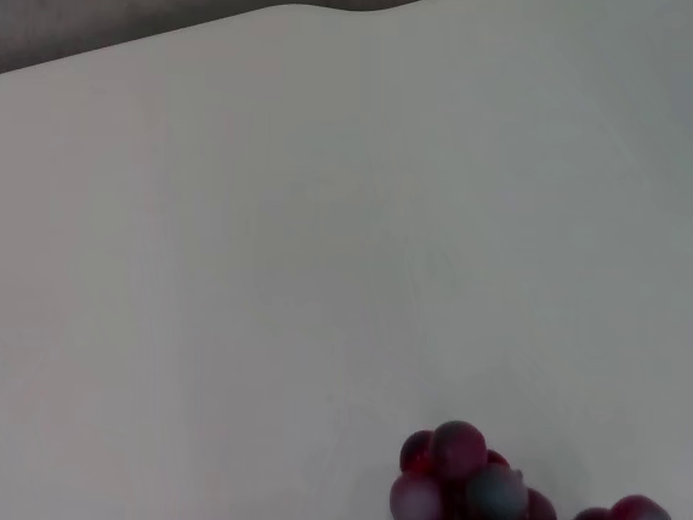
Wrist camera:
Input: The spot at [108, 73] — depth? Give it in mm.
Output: 342 millimeters.
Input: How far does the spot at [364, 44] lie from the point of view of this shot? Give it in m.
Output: 0.34 meters.
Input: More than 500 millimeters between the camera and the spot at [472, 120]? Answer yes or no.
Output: No.
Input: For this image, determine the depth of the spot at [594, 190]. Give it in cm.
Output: 30 centimeters.
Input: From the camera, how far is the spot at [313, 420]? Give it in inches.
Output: 10 inches.
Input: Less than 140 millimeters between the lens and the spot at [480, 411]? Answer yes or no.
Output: No.
